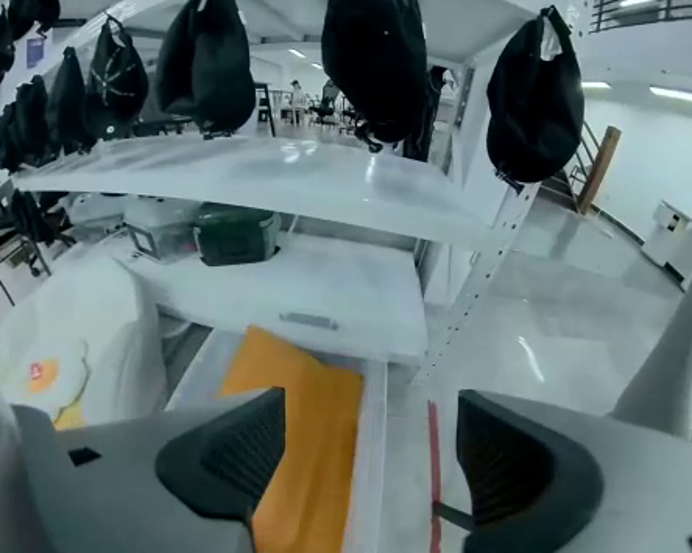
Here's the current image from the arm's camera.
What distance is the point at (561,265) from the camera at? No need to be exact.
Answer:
41 inches
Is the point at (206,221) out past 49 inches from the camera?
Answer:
No
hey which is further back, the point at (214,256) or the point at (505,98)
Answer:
The point at (214,256)
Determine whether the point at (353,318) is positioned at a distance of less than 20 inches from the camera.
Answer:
No
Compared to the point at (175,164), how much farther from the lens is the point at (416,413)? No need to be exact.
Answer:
7 inches
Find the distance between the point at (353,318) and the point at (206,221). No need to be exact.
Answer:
25 inches
